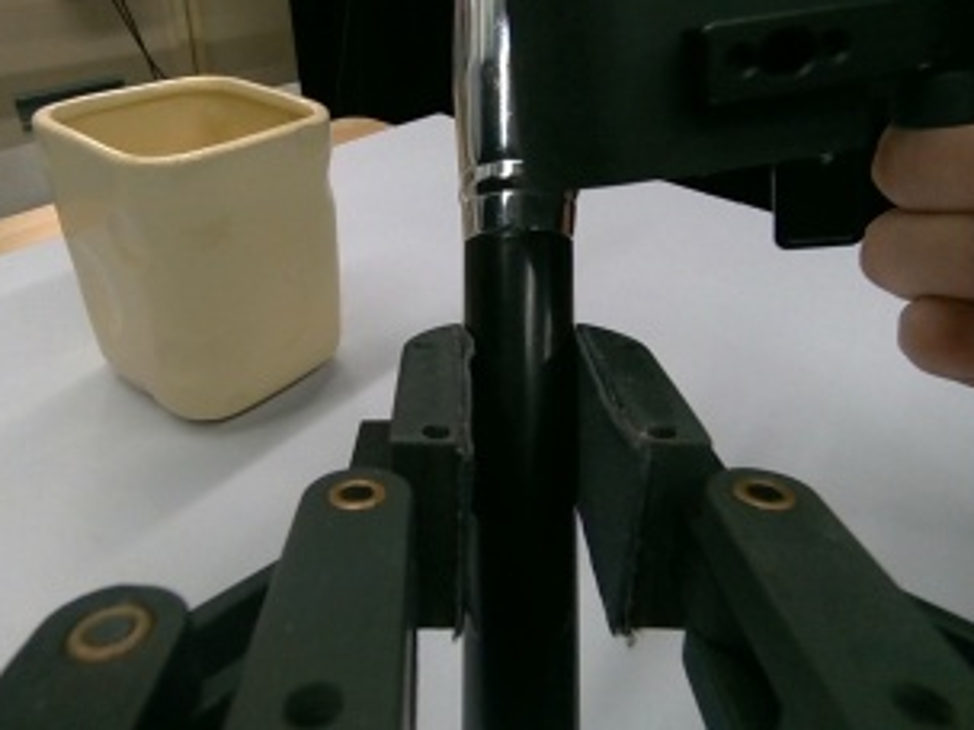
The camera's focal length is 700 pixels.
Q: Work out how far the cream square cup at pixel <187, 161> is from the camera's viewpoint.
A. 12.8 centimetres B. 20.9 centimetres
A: B
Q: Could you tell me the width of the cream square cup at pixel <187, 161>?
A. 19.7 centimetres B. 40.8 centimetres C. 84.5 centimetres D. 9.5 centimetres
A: D
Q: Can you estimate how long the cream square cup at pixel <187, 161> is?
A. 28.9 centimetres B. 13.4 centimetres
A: B
